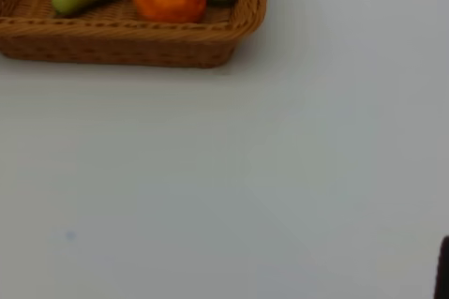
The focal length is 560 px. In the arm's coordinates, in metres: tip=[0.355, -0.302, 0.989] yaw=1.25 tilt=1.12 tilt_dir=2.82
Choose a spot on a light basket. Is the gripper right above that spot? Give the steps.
Light basket: pixel (98, 46)
Where the gripper would land: below the image
Offset right in the image ≈ -0.094 m
Offset up in the image ≈ 0.353 m
Image right, in the arm's axes = (cos(yaw), sin(yaw)) = (cos(1.25), sin(1.25)) = (0.315, 0.949)
Image up, in the arm's axes = (-sin(yaw), cos(yaw)) = (-0.949, 0.315)
Move = offset right · image right + offset up · image up = -0.094 · (0.315, 0.949) + 0.353 · (-0.949, 0.315) = (-0.365, 0.022) m
New position = tip + move = (0.355, -0.302) + (-0.365, 0.022) = (-0.010, -0.280) m
Length of the move = √((-0.365)² + 0.022²) = 0.366 m
Lined up (within 0.02 m)? 0.366 ≥ 0.02, so no
